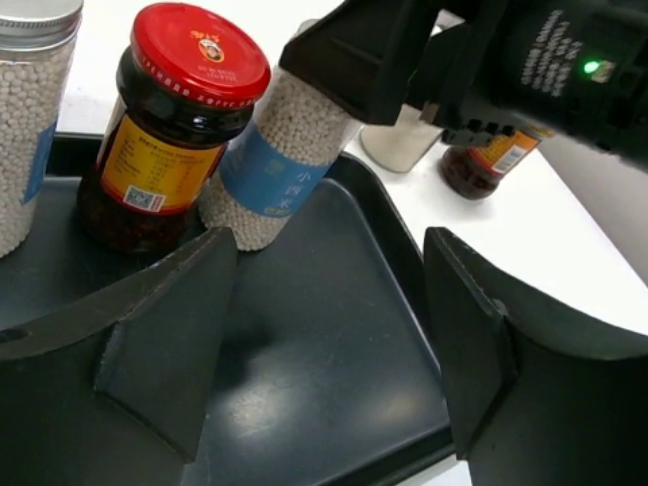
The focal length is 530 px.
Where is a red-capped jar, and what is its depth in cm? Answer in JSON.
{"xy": [193, 74], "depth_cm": 22.4}
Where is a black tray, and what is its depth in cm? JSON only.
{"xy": [328, 405], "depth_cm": 30.9}
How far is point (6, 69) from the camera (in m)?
0.183
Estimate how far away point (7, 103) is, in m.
0.194
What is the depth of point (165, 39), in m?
0.230
